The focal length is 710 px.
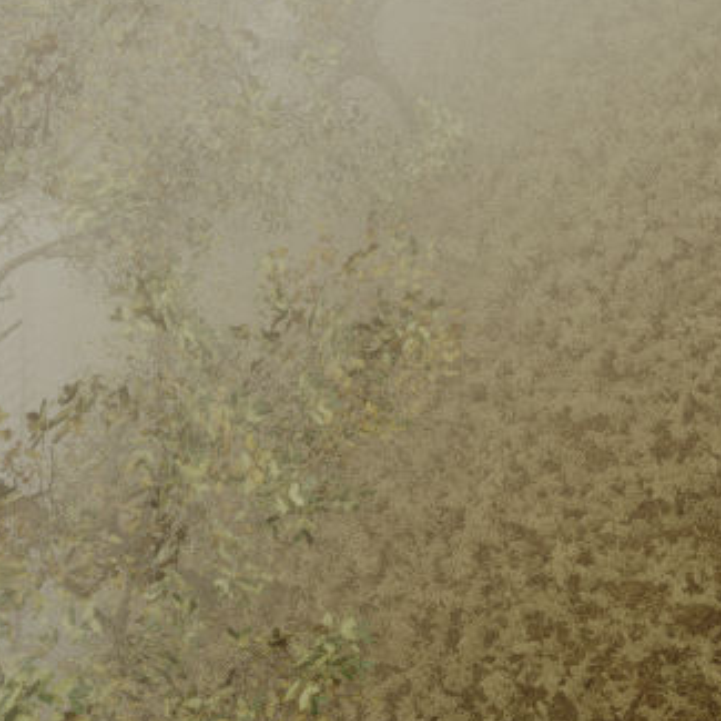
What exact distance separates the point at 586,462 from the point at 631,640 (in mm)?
3052

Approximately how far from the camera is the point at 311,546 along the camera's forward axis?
1432 centimetres

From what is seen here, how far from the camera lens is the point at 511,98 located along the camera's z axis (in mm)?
19137

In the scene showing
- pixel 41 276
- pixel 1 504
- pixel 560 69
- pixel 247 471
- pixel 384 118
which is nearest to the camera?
pixel 1 504

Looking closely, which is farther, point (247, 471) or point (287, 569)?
point (287, 569)

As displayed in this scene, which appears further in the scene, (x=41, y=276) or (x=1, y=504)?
(x=41, y=276)

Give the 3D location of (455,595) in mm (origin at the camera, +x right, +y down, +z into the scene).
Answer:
(1563, 4086, 12231)

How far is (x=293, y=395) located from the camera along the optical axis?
31.4 ft

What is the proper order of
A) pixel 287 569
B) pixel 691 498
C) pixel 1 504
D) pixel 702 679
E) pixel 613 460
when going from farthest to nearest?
1. pixel 287 569
2. pixel 613 460
3. pixel 691 498
4. pixel 702 679
5. pixel 1 504

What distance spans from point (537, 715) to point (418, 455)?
4.87 metres

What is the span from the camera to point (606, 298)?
1419 centimetres

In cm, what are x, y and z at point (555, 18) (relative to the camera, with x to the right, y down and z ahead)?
(476, -857, 1958)

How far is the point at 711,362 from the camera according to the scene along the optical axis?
12082 millimetres

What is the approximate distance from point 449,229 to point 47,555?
12.8 metres

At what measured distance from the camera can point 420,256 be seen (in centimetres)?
1698

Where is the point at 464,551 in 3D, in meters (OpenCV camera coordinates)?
(1.69, 3.30, 12.20)

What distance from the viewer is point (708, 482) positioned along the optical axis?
1124 cm

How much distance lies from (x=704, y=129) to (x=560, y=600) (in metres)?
9.79

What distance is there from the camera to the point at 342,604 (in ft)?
43.4

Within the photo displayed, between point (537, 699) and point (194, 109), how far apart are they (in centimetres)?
1106

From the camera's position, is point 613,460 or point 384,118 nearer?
point 613,460

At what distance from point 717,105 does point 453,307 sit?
6305 millimetres

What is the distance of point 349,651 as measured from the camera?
40.6ft
